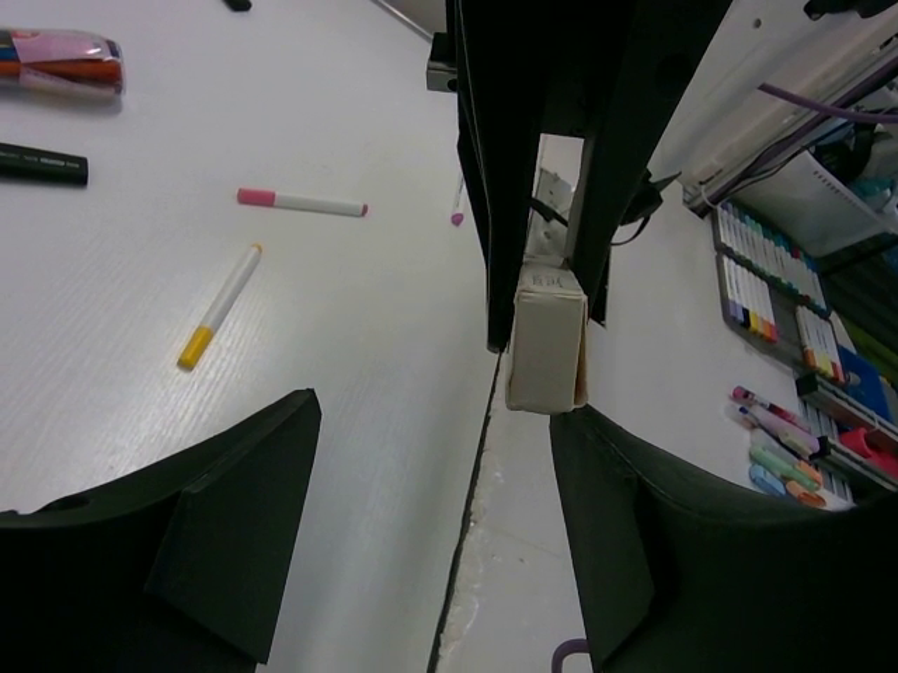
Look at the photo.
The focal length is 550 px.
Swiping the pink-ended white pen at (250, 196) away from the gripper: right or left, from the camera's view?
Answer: left
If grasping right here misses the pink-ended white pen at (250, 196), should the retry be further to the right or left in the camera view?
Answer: left
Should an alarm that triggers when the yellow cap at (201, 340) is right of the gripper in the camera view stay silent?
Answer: yes
